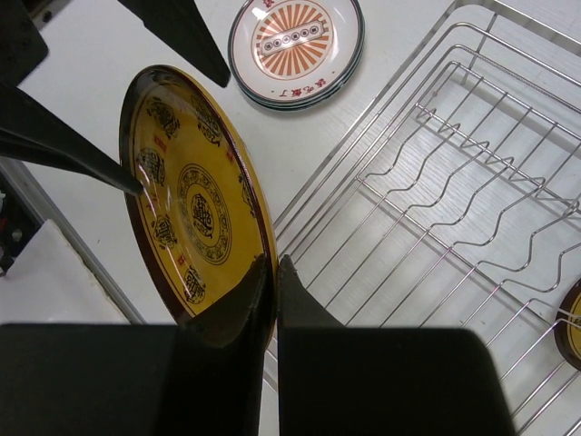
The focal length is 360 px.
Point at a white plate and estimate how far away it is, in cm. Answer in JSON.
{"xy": [291, 47], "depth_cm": 46.4}
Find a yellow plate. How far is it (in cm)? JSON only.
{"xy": [201, 222], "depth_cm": 19.6}
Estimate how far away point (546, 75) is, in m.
0.39
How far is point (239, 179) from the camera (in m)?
0.15
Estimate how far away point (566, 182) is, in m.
0.38
